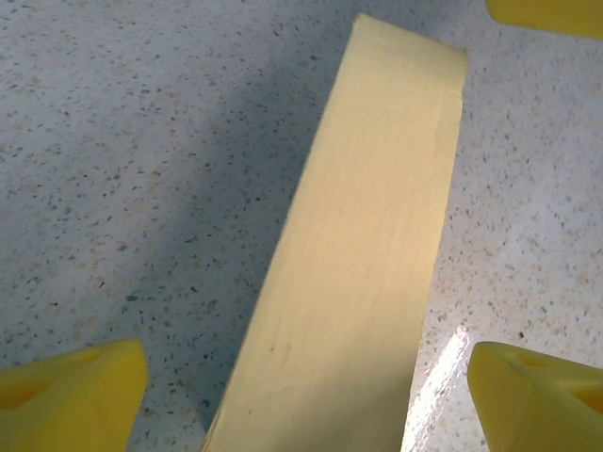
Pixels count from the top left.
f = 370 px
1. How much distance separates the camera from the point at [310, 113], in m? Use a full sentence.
The distance between the lens and the point at [310, 113] is 0.233 meters.
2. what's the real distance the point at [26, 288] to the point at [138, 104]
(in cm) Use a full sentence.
The vector from the point at [26, 288] to the point at [138, 104] has a length of 11.5 centimeters.
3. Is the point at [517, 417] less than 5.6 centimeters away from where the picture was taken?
No
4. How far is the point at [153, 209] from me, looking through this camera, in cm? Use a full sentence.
The z-distance from the camera to the point at [153, 209] is 19.5 centimeters.
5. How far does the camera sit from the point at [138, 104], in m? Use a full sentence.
The z-distance from the camera to the point at [138, 104] is 0.215 meters.
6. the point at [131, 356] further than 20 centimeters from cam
No
